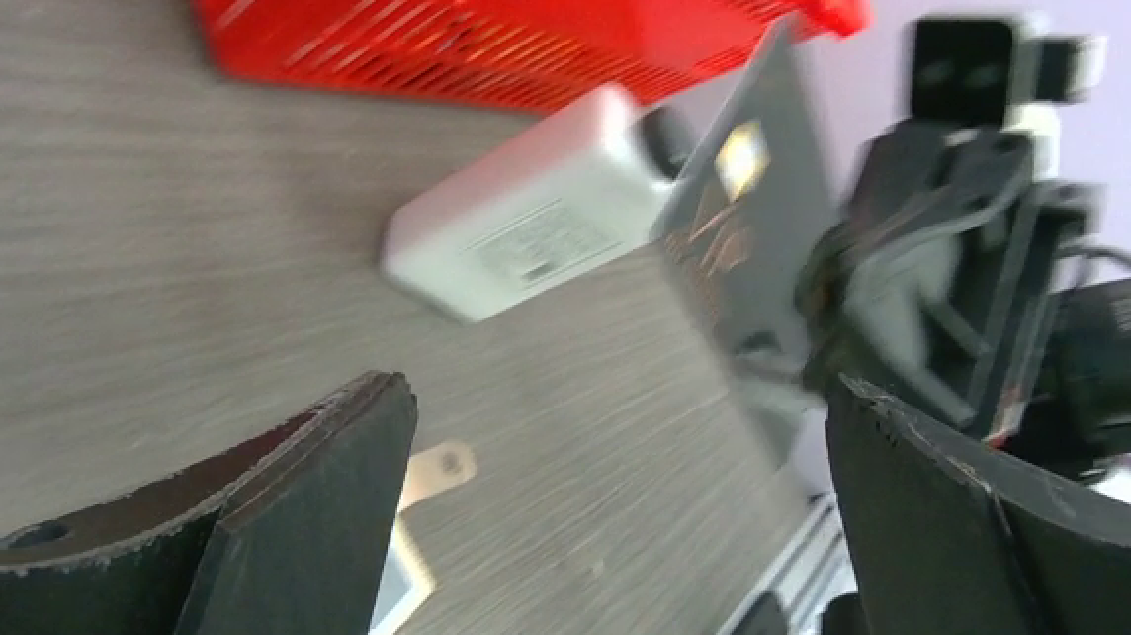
[request] Tell me the width of the white bottle at (568, 196) in the real world.
[reply] 8.0 centimeters.
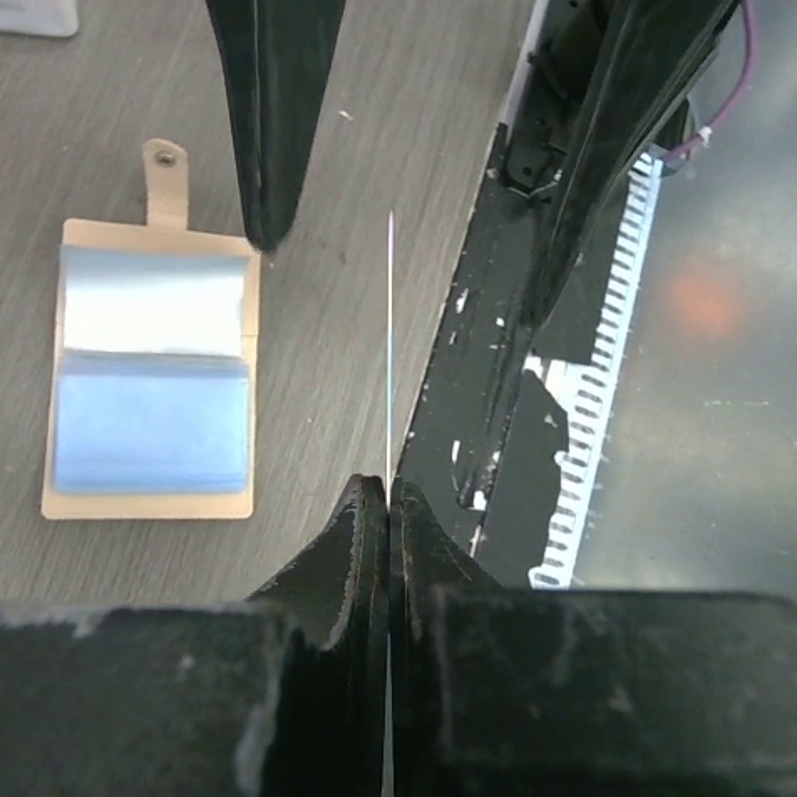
[request] Tell me the width of the card holder at (154, 344) in the real world.
[reply] 10.3 centimeters.
